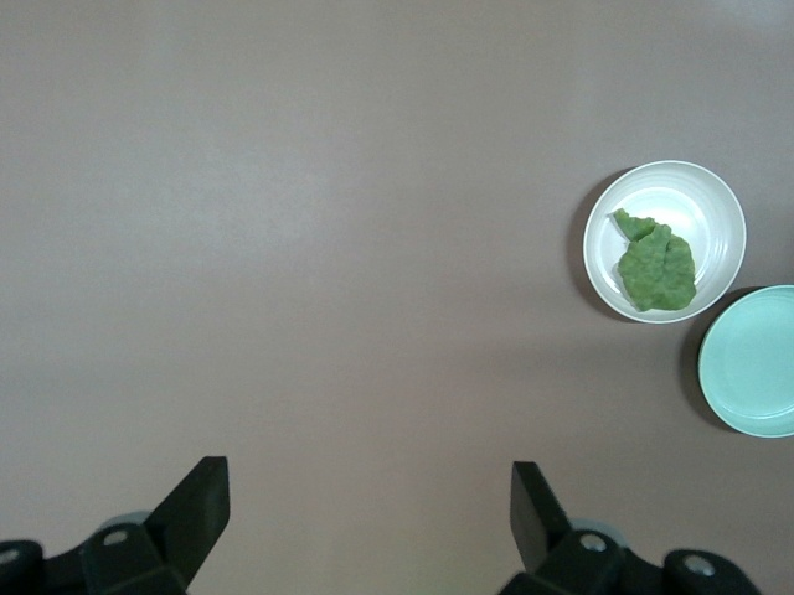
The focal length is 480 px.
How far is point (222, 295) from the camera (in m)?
0.619
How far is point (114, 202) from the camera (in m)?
0.604
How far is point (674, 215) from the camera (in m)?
0.593
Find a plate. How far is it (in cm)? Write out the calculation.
Position in the image: (746, 368)
Edges: (746, 296), (746, 433)
Span in pixels = 433 − 296 = 137 px
Physical span ≈ 17.8 cm
Depth = focal length × physical span ÷ span in pixels = 480 × 17.8 ÷ 137 = 62.4 cm
